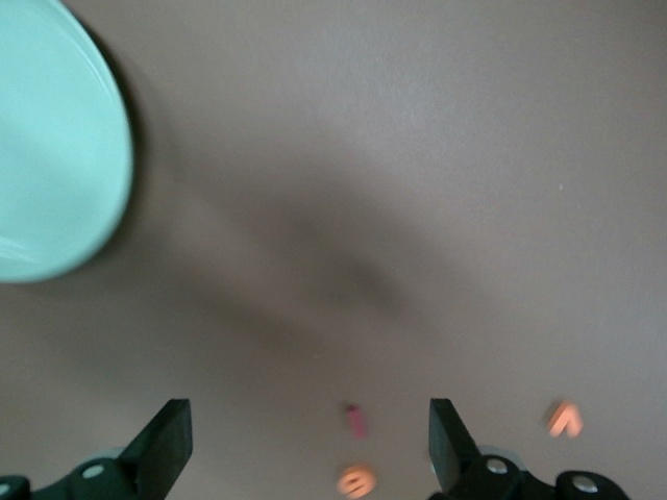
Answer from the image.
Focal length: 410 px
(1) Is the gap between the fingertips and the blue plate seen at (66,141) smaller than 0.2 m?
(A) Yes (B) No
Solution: (B) No
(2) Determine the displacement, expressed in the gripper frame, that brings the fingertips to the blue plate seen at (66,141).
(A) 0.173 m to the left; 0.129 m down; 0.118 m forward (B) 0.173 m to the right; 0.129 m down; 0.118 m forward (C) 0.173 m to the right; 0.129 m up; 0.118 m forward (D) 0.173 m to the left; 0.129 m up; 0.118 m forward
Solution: (D) 0.173 m to the left; 0.129 m up; 0.118 m forward
